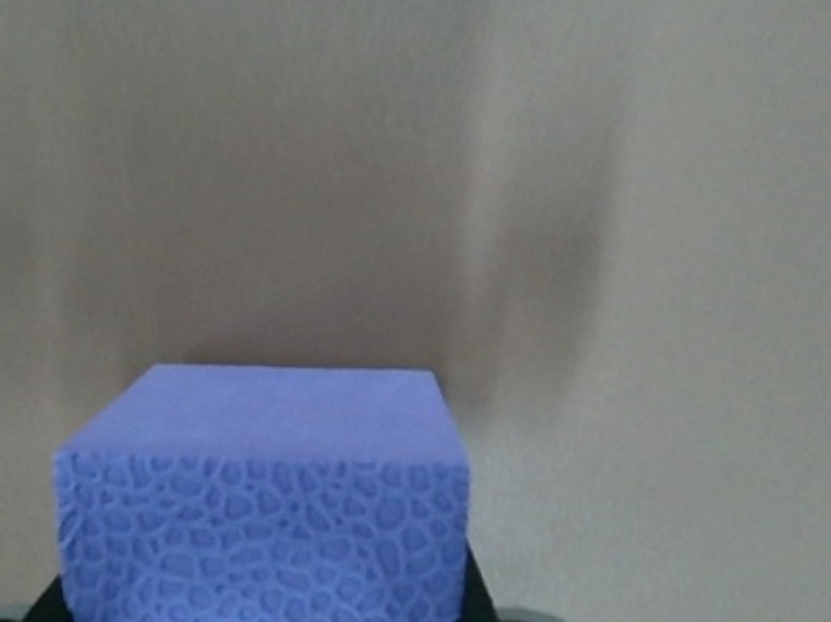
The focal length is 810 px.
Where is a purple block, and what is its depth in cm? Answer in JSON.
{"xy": [264, 518], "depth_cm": 11.7}
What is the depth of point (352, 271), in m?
0.172
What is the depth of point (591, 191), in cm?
16.6
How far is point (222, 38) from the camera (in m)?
0.164
